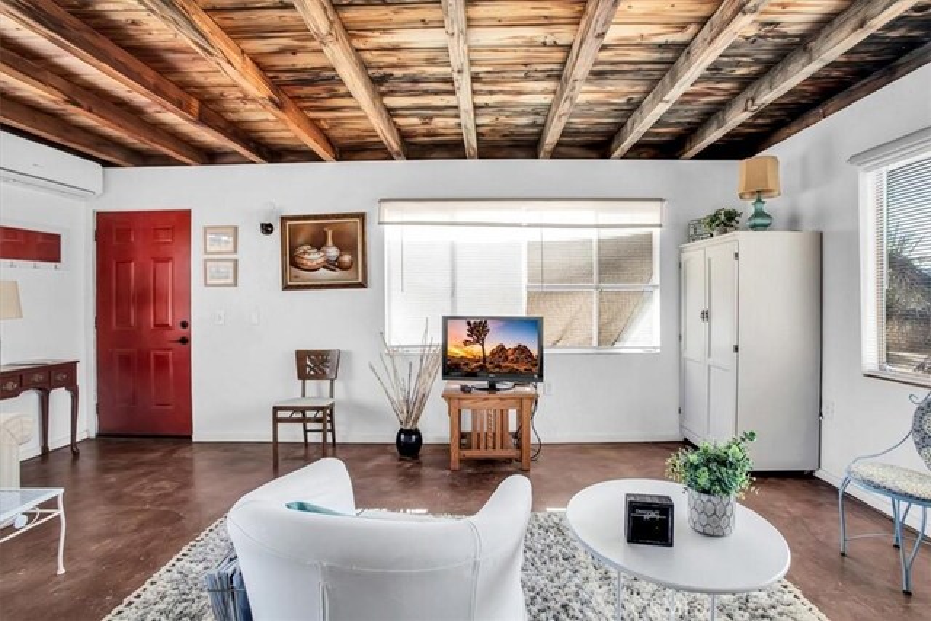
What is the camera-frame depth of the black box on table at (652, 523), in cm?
139.6
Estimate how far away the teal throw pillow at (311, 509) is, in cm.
118.5
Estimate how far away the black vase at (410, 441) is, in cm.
342.2
